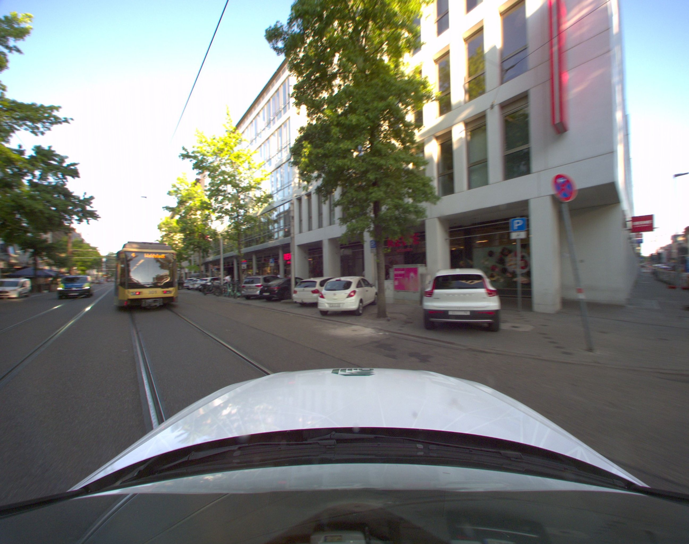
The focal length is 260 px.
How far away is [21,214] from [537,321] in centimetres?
3578

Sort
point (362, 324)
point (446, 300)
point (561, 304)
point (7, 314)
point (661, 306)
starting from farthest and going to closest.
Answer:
1. point (7, 314)
2. point (661, 306)
3. point (561, 304)
4. point (362, 324)
5. point (446, 300)

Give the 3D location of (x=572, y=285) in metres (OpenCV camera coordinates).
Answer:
(9.19, 0.59, 10.61)

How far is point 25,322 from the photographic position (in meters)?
9.62

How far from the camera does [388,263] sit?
715 inches

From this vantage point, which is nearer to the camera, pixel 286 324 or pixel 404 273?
pixel 286 324

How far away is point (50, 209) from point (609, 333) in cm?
4110

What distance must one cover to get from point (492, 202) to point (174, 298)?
1519 cm

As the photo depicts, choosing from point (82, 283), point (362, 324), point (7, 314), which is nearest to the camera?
point (362, 324)

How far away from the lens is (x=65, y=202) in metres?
22.0

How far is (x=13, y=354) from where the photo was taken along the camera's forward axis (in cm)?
543

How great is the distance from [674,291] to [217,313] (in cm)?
2552

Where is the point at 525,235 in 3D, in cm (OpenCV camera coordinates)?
(586, -114, 856)

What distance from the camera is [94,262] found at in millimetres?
67191

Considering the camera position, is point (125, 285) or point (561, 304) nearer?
point (561, 304)

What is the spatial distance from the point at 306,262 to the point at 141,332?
14.0 m

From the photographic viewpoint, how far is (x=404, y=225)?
8490mm

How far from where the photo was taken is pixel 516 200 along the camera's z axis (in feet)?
29.7

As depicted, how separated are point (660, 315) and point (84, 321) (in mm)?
19550

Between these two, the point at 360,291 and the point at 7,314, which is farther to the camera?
the point at 7,314

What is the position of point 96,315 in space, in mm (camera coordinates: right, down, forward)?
(-10857, 1922, 11047)

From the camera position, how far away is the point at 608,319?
7220 millimetres

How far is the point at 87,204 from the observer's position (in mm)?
25654
